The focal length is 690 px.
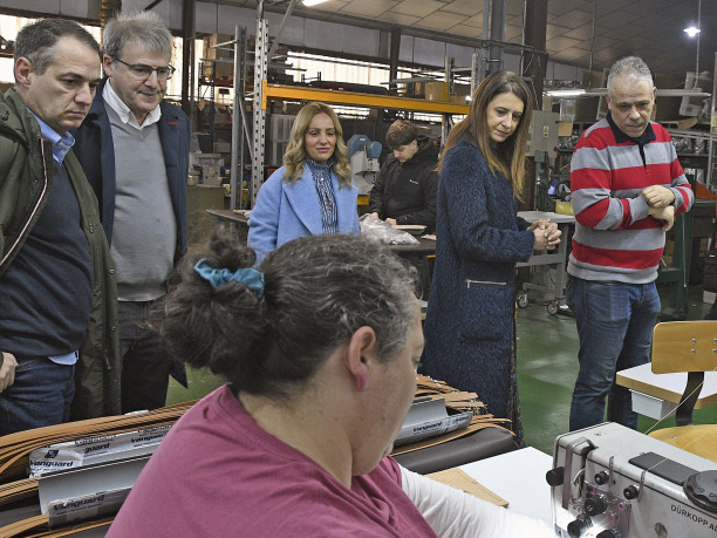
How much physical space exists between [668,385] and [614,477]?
1.23 m

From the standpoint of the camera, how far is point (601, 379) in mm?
2506

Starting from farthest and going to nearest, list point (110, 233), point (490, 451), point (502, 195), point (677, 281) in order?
point (677, 281)
point (502, 195)
point (110, 233)
point (490, 451)

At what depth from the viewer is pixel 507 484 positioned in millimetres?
1358

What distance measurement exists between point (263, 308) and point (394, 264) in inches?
6.8

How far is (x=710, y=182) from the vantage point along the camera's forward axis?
25.7ft

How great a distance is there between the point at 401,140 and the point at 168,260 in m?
2.73

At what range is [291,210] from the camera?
2751 millimetres

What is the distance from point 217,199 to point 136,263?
590 cm

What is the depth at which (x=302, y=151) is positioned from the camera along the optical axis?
284 centimetres

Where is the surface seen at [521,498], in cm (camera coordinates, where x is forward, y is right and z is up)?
(132, 31, -44)

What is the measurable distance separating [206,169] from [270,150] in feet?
8.42

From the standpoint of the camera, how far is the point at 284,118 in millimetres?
5686

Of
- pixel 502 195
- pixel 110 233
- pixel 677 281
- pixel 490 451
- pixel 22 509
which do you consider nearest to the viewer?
pixel 22 509

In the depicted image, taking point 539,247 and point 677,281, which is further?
point 677,281

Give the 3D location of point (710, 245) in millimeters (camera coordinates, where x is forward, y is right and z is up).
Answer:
(6908, 3516, 234)

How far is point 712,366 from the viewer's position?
2.11m

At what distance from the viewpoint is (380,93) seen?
6.43 metres

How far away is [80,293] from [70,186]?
0.86ft

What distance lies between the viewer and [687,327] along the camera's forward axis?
2099 mm

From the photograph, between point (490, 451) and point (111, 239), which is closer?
point (490, 451)

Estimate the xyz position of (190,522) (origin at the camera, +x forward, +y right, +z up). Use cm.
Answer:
(69, -17, -25)
